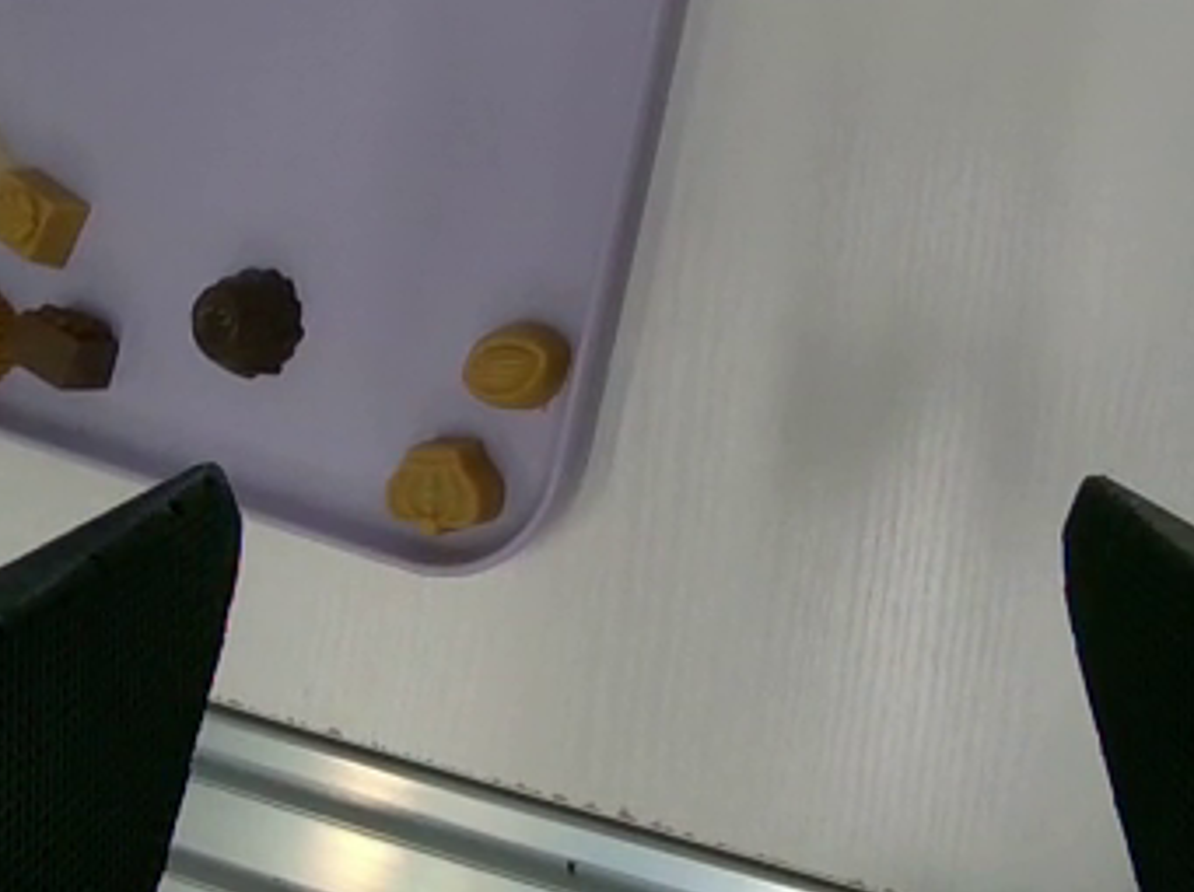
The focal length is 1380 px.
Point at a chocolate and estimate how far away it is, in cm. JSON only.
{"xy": [250, 330], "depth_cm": 35.3}
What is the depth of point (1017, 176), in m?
0.308
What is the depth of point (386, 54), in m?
0.353
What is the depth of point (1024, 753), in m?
0.312
